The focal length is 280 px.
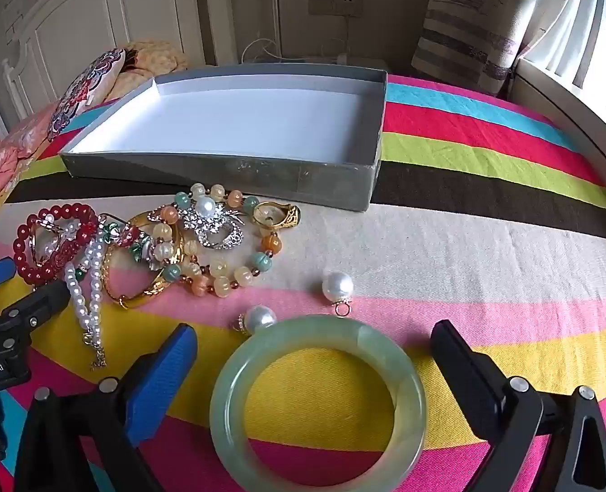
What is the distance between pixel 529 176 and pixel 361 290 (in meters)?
0.196

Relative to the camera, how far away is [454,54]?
1.554 feet

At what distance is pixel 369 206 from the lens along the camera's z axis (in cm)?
15.8

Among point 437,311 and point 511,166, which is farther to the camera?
point 511,166

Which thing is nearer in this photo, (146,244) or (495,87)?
(146,244)

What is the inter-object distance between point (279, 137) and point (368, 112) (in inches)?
3.37

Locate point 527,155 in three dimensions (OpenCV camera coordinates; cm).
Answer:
(22.1, -9.1, 19.8)

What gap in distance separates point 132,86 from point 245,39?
1.391 feet

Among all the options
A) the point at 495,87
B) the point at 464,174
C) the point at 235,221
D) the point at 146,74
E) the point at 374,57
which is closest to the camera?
the point at 235,221

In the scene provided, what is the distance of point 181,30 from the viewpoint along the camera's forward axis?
716mm

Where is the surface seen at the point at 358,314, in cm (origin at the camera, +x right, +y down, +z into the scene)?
(2.4, 3.1, 11.9)

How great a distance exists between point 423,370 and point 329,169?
0.104 metres

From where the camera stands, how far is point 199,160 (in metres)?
0.151

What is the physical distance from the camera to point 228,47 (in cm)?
77.5

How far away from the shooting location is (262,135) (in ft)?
0.681

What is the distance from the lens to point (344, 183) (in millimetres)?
141

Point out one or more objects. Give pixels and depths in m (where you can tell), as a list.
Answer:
- jade bangle [318, 416]
- grey box [223, 168]: 0.152 m

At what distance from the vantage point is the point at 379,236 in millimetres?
145
